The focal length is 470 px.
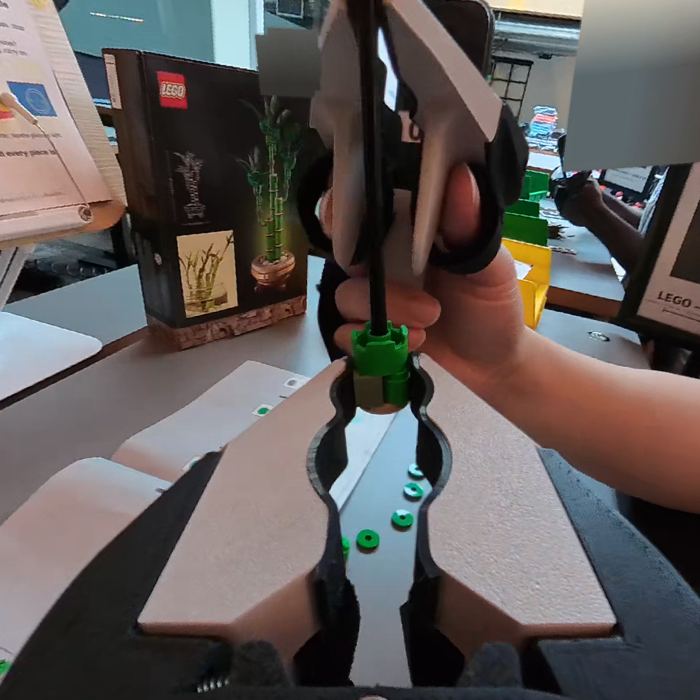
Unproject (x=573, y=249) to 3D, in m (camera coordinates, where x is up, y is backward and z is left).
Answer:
(0.235, -1.111, -0.545)

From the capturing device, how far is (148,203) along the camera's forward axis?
46.9 centimetres

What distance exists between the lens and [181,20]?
18.052ft

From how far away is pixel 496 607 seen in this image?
0.060 metres

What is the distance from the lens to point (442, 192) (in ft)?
0.521

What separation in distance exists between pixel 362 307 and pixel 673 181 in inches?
24.21

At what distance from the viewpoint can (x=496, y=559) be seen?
0.067 metres

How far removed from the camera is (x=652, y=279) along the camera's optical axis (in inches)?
25.59

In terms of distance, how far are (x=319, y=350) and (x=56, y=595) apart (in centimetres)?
35.4

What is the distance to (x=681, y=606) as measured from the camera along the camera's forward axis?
2.29 inches

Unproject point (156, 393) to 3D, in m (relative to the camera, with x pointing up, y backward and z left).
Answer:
(-0.044, -0.445, 0.175)

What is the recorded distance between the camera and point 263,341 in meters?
0.562

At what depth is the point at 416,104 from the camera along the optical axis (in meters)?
0.141

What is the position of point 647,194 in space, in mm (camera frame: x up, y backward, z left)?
(531, -1609, -1046)
